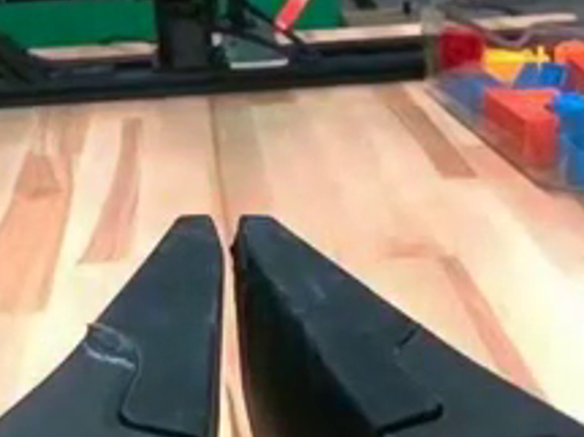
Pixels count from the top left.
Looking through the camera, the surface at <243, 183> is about 59.7 cm away.
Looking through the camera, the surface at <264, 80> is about 76.4 cm away.
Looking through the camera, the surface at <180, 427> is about 6.1 cm away.
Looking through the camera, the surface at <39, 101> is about 74.8 cm away.
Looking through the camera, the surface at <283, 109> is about 72.5 cm away.
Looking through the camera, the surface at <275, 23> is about 80.8 cm away.
